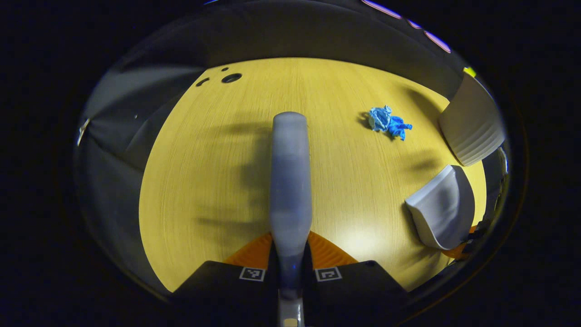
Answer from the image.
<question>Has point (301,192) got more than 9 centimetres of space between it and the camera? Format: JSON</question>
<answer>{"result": true}</answer>
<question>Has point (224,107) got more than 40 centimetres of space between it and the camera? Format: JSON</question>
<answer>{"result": false}</answer>
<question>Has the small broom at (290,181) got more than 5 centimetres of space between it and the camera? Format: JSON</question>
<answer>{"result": true}</answer>
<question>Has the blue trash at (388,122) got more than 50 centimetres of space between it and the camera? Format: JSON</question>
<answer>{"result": false}</answer>
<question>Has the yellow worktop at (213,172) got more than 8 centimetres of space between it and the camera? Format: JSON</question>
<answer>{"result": true}</answer>
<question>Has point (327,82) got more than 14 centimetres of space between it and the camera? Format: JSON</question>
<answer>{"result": true}</answer>
